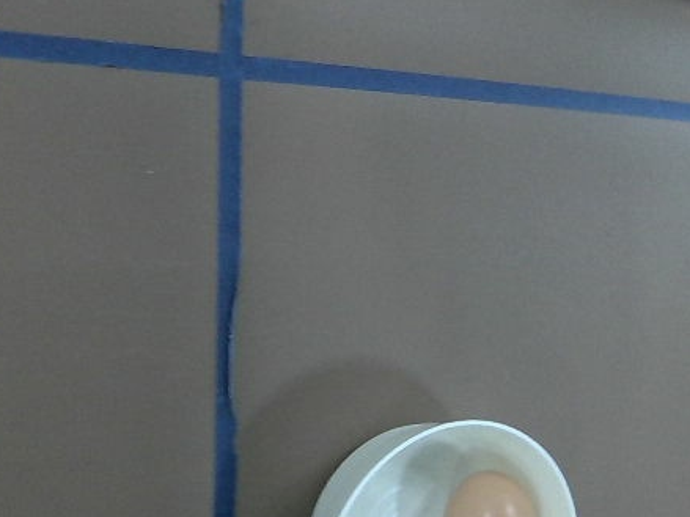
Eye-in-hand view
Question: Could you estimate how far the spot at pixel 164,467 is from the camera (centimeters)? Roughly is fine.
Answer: 29 cm

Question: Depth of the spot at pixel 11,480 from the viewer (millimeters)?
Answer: 263 mm

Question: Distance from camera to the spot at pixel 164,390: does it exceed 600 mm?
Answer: no

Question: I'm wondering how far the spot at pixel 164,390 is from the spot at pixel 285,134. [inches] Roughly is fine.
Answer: 5 in

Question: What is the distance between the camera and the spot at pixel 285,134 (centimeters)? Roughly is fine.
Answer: 31 cm

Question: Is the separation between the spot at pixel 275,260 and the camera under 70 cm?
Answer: yes

